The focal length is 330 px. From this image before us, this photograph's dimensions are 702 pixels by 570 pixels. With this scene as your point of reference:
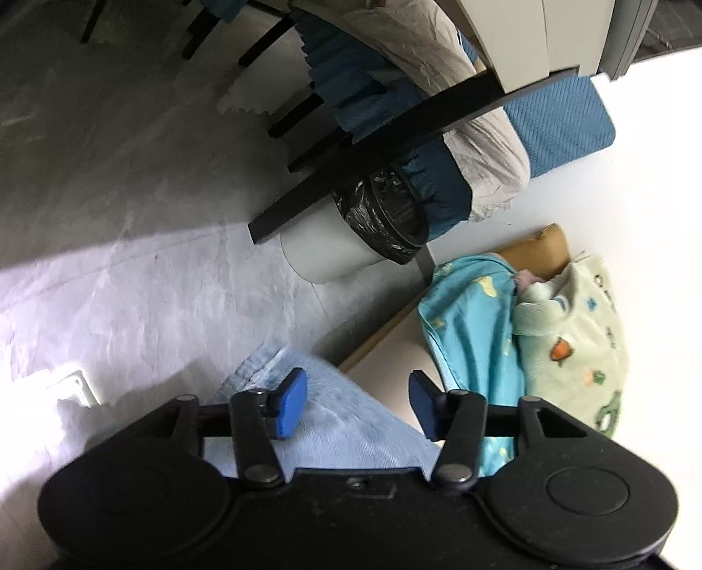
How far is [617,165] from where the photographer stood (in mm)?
728

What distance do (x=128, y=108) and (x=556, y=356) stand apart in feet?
3.170

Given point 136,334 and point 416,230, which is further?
point 416,230

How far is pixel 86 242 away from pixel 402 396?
51.3 centimetres

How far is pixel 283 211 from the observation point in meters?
0.589

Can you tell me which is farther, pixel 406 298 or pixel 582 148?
pixel 406 298

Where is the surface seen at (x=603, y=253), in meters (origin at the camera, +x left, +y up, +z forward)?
(-0.807, 0.157, 0.850)

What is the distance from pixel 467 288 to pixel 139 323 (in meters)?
0.545

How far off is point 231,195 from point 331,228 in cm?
23.6

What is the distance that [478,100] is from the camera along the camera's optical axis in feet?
1.158

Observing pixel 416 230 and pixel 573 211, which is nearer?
pixel 416 230

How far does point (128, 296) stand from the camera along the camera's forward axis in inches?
16.55

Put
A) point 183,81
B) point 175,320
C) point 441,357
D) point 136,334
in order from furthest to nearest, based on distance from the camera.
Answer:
point 183,81, point 175,320, point 136,334, point 441,357

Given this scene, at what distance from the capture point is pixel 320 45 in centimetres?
58.3

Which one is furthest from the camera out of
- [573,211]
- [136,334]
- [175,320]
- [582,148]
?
[573,211]

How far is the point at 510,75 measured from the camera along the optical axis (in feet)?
0.901

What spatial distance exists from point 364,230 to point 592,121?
2.669 feet

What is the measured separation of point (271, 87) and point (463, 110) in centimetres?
75.7

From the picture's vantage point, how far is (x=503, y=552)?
3.7 cm

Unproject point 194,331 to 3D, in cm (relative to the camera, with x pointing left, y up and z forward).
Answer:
(27.7, -5.2, 50.1)

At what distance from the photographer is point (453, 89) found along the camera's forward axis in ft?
1.192

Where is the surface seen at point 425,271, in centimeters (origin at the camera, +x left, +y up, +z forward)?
(-25.7, 11.3, 124.4)

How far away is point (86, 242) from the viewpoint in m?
0.374
